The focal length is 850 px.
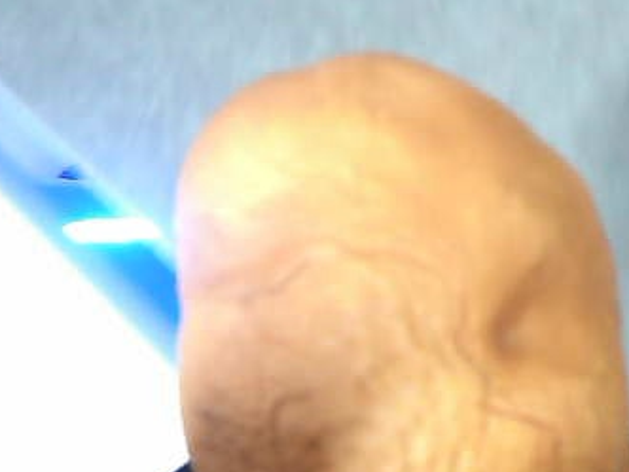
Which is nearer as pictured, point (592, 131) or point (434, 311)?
point (434, 311)

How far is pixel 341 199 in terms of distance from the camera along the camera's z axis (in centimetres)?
8.5

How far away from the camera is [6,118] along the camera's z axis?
0.280 metres

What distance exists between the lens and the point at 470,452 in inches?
3.16

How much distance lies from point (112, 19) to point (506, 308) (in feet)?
0.691

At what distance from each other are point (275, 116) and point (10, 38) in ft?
0.690

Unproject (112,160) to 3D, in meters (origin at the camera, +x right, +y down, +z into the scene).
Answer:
(-0.060, -0.023, 0.273)

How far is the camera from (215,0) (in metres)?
0.257

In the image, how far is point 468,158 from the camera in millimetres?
87

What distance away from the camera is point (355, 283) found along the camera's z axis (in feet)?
0.271

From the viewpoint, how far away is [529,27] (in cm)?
23.3

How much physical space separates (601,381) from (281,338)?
0.034 m

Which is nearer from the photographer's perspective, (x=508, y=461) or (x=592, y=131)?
(x=508, y=461)

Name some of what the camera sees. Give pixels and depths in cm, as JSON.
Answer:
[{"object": "blue strip", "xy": [50, 152], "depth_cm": 27.8}, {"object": "potato", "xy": [406, 435], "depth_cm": 8.1}]

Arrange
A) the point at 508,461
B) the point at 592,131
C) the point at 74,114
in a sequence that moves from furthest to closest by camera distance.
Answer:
the point at 74,114 > the point at 592,131 > the point at 508,461

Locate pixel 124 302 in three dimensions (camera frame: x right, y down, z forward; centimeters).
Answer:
(-5.9, 2.1, 27.8)

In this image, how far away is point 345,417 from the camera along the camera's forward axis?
8.2 cm

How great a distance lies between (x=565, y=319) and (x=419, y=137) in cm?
2.4
